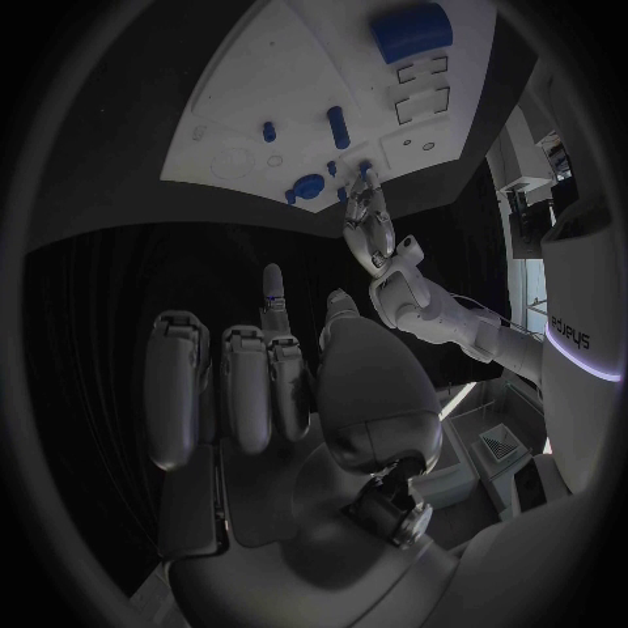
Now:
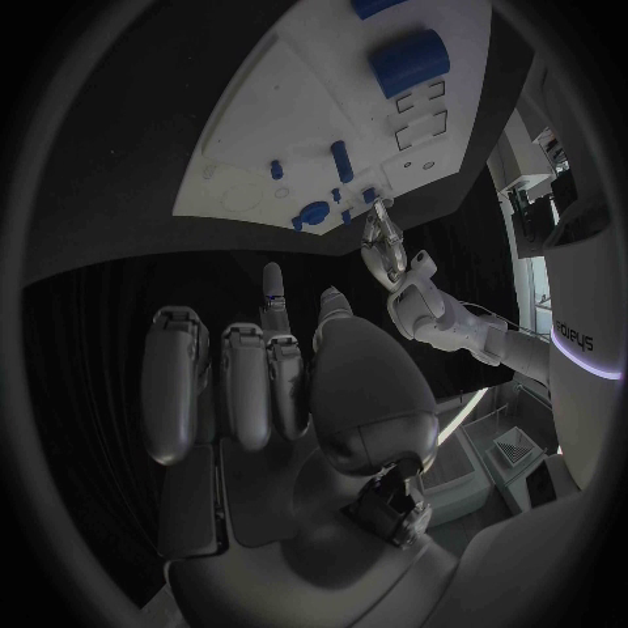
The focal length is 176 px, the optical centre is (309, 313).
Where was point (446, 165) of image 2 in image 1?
[447, 149]
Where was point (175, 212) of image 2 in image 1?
[163, 176]
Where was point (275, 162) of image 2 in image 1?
[268, 124]
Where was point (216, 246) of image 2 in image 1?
[206, 217]
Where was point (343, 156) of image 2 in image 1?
[340, 123]
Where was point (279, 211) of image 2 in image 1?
[272, 181]
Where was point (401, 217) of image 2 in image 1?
[397, 203]
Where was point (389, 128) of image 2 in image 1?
[389, 101]
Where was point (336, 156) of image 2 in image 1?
[333, 123]
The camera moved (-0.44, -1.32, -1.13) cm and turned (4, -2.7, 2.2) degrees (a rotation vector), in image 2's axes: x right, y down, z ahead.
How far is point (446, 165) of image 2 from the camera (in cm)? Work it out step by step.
Same point in image 1: (447, 149)
Lens distortion: too large to triangulate
Depth by eye ≈ 22.7 cm
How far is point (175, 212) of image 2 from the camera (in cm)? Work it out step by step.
Same point in image 1: (163, 176)
Lens distortion: too large to triangulate
Depth by eye ≈ 18.8 cm
